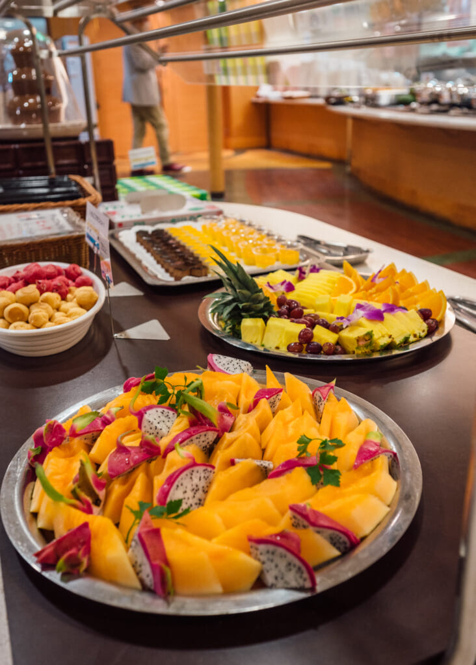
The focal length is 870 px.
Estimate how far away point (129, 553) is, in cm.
83.8
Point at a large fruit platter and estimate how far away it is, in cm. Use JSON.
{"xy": [326, 312], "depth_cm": 138.4}
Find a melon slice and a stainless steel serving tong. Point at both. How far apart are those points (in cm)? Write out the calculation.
Melon slice: pixel (220, 558), depth ≈ 82.2 cm
Stainless steel serving tong: pixel (335, 250), depth ≈ 179.1 cm
Gap in the image plane ≈ 43.8 cm
Depth gap = 179.1 − 82.2 = 96.9 cm
Distance = √(gap in the image plane² + depth gap²) = √(43.8² + 96.9²) = 106.3 cm
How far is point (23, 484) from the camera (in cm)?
96.0
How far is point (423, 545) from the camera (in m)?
0.90
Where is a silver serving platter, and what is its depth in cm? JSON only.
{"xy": [272, 352], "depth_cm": 126.9}
